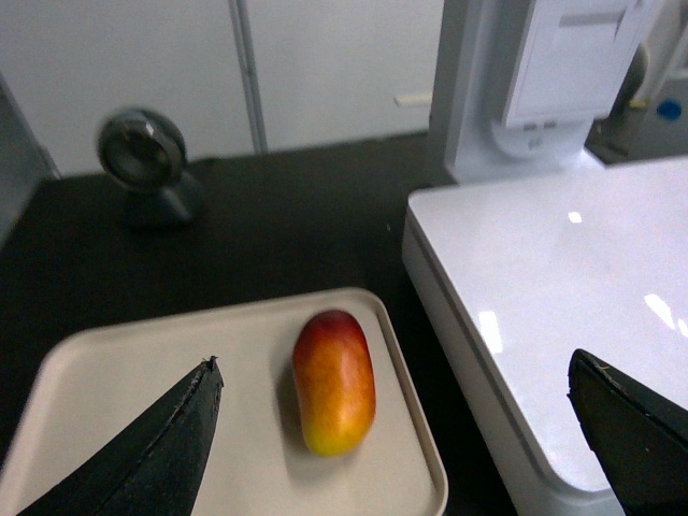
The point at <524, 62> or the point at <653, 135>, which one's closer? -> the point at <524, 62>
For the dark red mango seen at <334, 382> and the point at <289, 378>, whose distance to the camera is larger? -> the point at <289, 378>
Is it the case that the point at <87, 249> lies farther from the camera than the point at <185, 317>? (yes/no) -> yes
camera to the point at <75, 450> longer than camera to the point at <565, 82>? (yes/no) -> no
If you stretched a string from the dark red mango seen at <334, 382> straight to the point at <565, 82>, how long would it be in m? -> roughly 0.360 m
